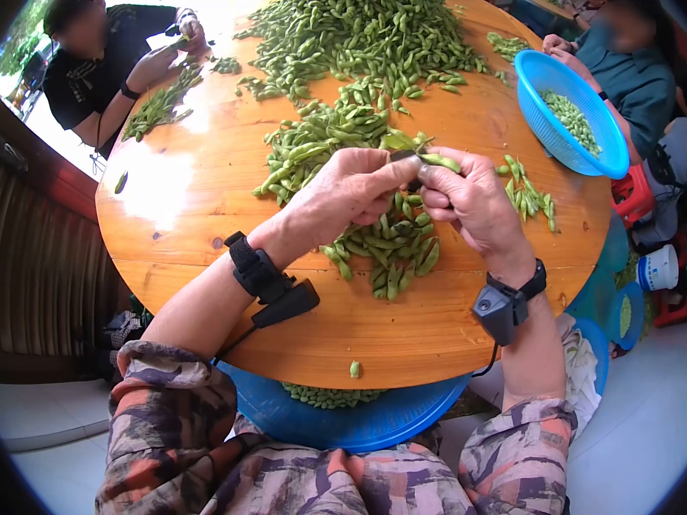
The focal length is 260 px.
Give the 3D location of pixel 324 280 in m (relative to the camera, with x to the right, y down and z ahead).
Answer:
(-0.021, 0.026, 0.297)

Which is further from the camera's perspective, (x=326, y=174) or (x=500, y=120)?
(x=500, y=120)

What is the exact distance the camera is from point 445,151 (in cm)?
22.4

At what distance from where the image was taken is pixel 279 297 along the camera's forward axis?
252 millimetres

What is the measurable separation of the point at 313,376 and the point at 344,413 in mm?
174

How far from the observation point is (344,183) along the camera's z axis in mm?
214

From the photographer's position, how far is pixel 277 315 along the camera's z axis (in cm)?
26.2

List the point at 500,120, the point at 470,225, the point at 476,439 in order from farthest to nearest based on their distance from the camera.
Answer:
the point at 500,120
the point at 476,439
the point at 470,225

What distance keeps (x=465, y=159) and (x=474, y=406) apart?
1144 mm

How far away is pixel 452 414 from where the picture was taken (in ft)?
3.06

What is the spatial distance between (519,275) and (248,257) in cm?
25.0

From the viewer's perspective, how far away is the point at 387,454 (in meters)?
0.25

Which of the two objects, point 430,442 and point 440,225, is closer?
point 440,225

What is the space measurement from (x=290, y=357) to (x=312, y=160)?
227 millimetres

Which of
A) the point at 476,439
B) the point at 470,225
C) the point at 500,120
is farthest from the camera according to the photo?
the point at 500,120

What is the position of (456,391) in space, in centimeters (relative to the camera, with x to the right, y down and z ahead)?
(15.0, 18.3, 29.8)

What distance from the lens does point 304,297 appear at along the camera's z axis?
0.26 meters

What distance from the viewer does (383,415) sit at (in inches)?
14.08

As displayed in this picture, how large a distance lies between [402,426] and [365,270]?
23.3 centimetres

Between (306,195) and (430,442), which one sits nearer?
(306,195)

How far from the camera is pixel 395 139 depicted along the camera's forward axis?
22.6 centimetres

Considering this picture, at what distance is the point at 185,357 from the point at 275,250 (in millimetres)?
143

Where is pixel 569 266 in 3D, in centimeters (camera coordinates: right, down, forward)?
(34.4, 1.9, 29.2)
